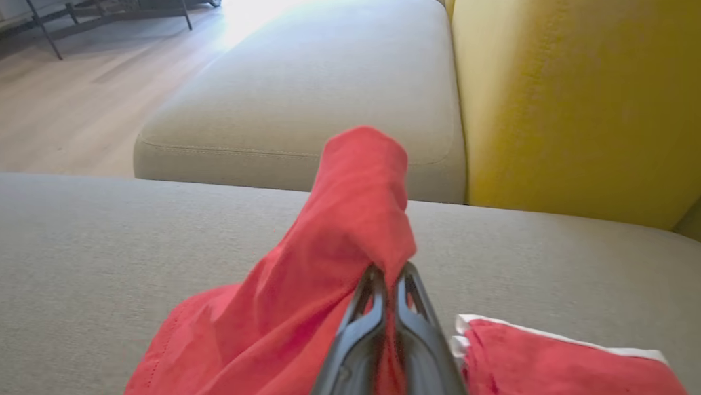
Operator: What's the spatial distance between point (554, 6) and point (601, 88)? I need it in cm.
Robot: about 10.1 centimeters
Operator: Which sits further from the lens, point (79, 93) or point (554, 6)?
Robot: point (79, 93)
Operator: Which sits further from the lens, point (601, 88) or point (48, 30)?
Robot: point (48, 30)
